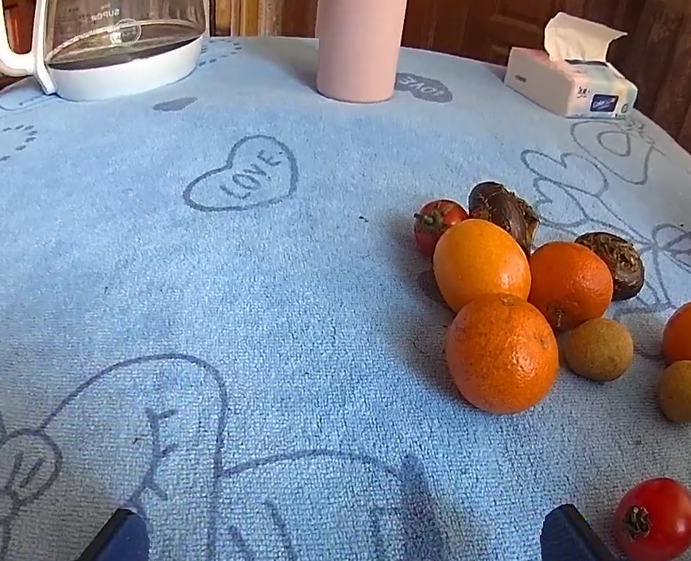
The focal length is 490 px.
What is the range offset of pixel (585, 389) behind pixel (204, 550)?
6.1 cm
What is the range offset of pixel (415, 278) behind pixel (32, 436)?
8.0 cm
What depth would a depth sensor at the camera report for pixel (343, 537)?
11.6 cm
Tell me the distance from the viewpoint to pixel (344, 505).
12.4 cm
